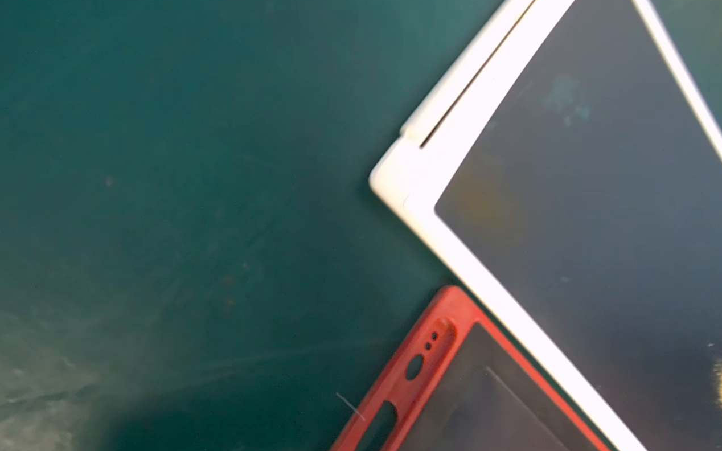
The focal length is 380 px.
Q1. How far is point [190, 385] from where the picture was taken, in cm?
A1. Maybe 9.1 cm.

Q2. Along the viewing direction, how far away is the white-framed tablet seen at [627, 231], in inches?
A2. 6.5 in.

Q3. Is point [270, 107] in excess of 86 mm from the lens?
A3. yes

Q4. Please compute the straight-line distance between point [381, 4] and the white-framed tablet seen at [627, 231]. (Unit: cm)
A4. Estimated: 12.8 cm.

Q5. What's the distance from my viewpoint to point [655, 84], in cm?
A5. Its depth is about 18.3 cm.

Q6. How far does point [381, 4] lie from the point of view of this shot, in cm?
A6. Point [381, 4] sits about 13.0 cm away.

